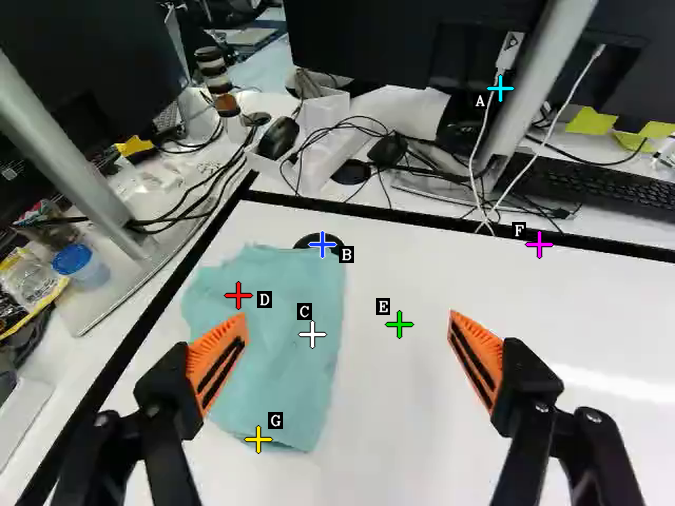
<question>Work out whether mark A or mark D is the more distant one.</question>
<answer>mark A</answer>
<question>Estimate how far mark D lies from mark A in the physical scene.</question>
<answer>0.525m</answer>
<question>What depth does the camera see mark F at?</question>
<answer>0.413m</answer>
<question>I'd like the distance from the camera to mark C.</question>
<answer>0.308m</answer>
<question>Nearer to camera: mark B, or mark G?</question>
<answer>mark G</answer>
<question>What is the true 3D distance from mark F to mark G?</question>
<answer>0.484m</answer>
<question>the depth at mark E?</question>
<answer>0.328m</answer>
